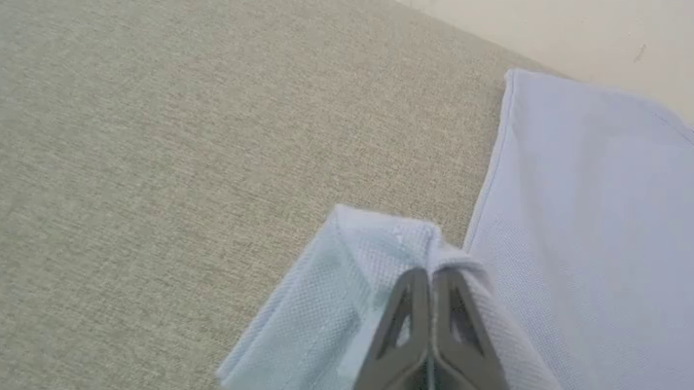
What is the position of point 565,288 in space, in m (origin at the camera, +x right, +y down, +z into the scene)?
(0.097, 0.042, 0.200)

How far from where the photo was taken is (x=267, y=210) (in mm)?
211

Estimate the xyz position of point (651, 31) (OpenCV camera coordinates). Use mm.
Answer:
(316, -175, 456)

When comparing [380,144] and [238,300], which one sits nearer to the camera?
[238,300]

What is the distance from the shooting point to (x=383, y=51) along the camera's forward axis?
0.314 meters

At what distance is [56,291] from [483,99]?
0.767 feet

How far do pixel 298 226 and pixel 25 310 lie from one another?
93 mm

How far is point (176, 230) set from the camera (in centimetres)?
19.9

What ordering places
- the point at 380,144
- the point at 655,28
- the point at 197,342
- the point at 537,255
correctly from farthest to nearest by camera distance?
the point at 655,28
the point at 380,144
the point at 537,255
the point at 197,342

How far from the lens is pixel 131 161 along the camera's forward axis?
0.723 feet

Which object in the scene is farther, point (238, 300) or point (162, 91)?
point (162, 91)

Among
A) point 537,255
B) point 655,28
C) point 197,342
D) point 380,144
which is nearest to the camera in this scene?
point 197,342

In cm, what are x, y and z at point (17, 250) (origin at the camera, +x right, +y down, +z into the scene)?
(-11.3, 2.0, 18.9)

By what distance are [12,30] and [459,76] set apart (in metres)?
0.242

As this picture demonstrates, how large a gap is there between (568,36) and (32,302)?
0.513 meters

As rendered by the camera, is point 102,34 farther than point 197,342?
Yes

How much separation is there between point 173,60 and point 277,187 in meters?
0.104

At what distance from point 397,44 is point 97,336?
241 mm

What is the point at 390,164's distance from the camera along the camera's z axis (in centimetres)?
24.1

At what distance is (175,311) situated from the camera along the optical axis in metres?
0.178

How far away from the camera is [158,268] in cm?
18.8

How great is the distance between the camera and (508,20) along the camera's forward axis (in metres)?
0.514

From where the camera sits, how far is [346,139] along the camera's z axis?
250 mm
